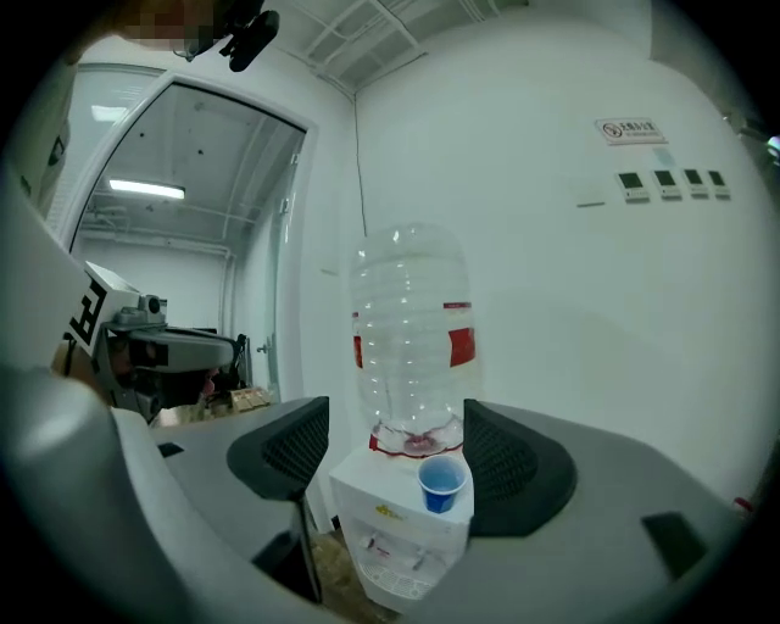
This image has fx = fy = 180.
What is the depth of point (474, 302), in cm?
50.2
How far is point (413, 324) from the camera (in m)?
0.270
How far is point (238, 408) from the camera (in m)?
1.296
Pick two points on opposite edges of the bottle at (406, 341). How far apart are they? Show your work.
True span ~ 20.7 cm
Endpoints: (354, 348), (473, 333)
Span in pixels = sqrt((473 - 354)**2 + (348 - 333)**2) = 120 px
